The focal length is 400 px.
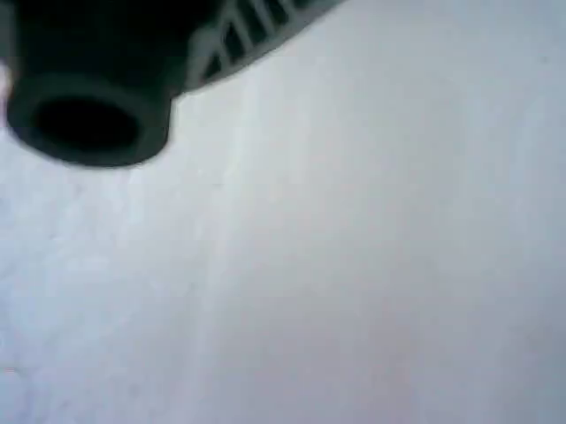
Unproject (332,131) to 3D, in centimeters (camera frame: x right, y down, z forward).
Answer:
(2.5, -5.1, 25.0)

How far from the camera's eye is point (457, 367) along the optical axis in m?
0.241

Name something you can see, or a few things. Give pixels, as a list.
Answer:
- black sleeve (87, 111)

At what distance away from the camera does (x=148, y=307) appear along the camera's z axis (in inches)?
10.01

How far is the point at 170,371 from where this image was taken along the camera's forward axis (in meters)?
0.253

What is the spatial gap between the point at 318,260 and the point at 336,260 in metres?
0.011

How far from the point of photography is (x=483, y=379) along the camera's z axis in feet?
0.788

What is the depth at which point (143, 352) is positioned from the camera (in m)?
0.254

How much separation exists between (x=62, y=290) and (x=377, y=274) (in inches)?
7.92

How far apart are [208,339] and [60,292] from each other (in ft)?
0.330

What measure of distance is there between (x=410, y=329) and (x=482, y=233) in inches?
2.85

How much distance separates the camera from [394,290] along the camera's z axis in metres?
0.245

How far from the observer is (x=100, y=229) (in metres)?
0.258

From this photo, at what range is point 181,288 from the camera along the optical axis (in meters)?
0.253

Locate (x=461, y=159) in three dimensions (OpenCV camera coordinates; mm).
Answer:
(103, -32, 244)
